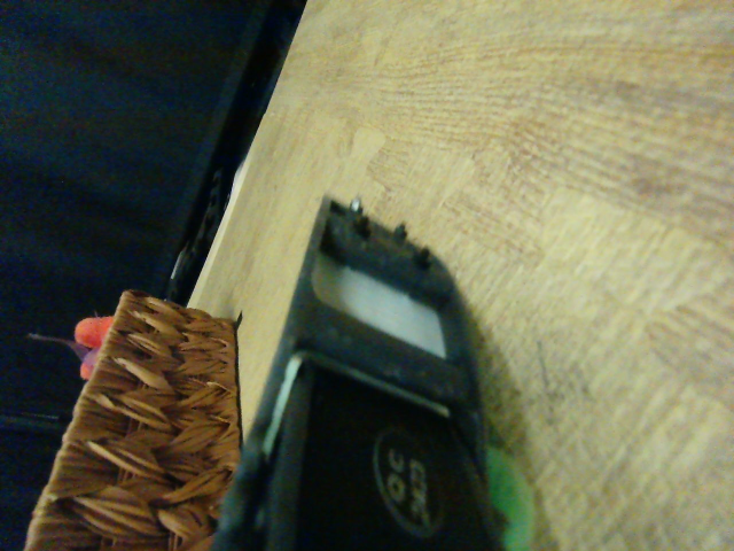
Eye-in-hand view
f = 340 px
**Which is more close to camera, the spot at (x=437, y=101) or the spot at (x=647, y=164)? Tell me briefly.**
The closer one is the spot at (x=647, y=164).

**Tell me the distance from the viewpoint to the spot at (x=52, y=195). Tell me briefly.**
Estimated at 48.5 centimetres.

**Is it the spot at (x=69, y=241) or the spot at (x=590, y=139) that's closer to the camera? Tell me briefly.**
Closer: the spot at (x=590, y=139)

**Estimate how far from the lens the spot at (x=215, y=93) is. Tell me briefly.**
50.6 centimetres or so.

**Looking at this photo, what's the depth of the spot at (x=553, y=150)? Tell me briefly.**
Approximately 8.9 centimetres.

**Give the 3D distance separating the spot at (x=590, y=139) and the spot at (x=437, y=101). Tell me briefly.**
Approximately 7.1 centimetres.

